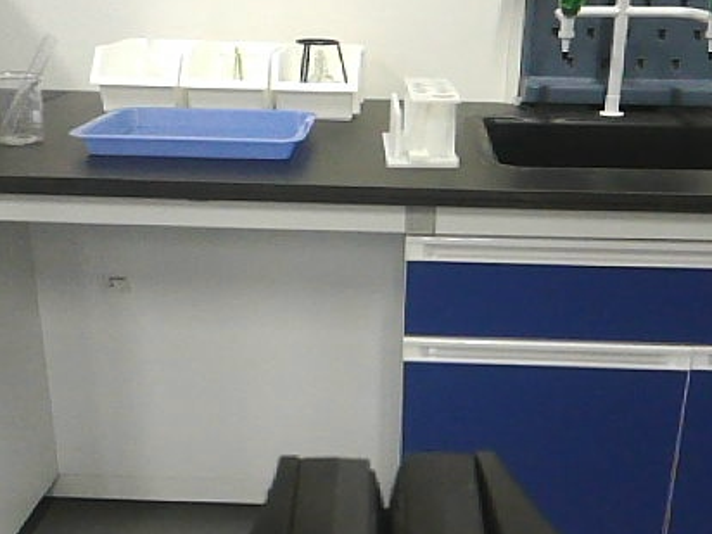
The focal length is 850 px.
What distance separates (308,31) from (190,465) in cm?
90.3

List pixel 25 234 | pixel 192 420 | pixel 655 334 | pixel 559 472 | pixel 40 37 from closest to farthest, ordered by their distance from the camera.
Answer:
pixel 655 334 < pixel 559 472 < pixel 25 234 < pixel 192 420 < pixel 40 37

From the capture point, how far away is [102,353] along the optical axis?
1.607m

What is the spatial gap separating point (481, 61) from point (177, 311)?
790 mm

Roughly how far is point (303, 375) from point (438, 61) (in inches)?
27.51

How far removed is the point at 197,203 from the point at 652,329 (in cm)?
62.6

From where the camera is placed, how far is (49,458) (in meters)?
1.652

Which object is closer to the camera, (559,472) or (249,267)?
(559,472)

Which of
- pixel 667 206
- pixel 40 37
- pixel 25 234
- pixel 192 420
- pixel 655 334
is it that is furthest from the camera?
pixel 40 37

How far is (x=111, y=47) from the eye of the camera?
1.600 m

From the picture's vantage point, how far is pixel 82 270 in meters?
1.559

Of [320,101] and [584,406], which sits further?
[320,101]

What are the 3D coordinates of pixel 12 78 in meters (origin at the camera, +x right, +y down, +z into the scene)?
(-0.498, -0.274, 1.271)

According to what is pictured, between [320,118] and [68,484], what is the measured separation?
0.880 metres

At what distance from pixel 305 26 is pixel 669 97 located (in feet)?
2.406

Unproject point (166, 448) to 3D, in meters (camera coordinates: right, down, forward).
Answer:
(-0.367, 0.355, 1.664)

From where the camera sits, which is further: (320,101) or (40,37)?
(40,37)

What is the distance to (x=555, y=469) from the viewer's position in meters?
1.211

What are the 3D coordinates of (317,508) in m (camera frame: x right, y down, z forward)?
(-0.004, 0.028, 0.097)

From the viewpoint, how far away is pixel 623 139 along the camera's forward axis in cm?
155.1

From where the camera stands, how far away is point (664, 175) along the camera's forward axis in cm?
115.2

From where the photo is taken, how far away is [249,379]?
1604mm

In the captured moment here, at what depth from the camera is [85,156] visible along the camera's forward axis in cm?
122.8
